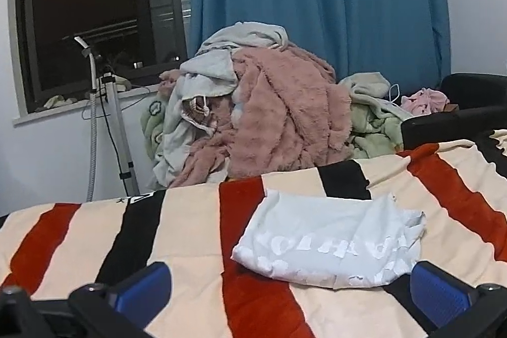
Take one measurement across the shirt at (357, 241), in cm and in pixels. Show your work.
Actual size ≈ 26.5 cm
Endpoints: (241, 237), (421, 244)
Size in the image = √((421 - 241)² + (244 - 237)²) = 180 px
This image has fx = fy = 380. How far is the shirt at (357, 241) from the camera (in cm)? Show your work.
Distance from the camera = focal length · actual size / size in the image = 380 · 26.5 / 180 = 55.9 cm
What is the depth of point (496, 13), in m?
1.524
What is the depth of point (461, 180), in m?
0.682
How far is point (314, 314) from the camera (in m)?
0.405
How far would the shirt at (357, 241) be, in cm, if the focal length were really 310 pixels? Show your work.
Distance from the camera = focal length · actual size / size in the image = 310 · 26.5 / 180 = 45.6 cm
